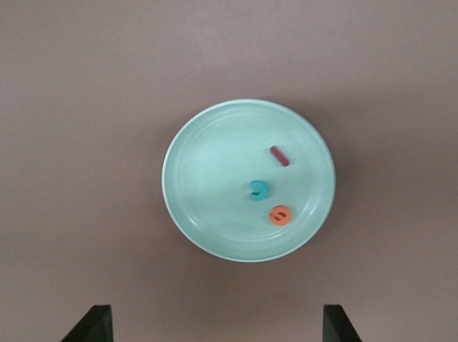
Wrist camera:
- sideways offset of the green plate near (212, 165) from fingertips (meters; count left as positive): +0.025
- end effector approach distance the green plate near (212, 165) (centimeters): 26.5
